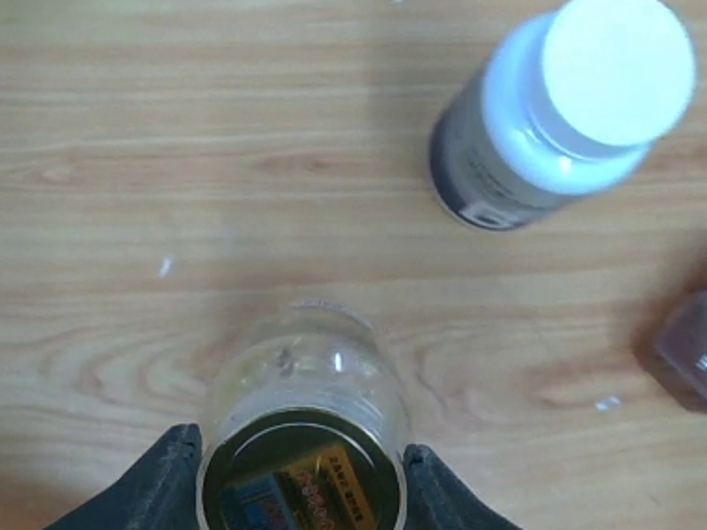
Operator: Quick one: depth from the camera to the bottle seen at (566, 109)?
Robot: Around 173mm.
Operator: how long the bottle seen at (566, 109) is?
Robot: Maybe 90mm.
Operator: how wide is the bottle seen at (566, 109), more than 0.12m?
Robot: No
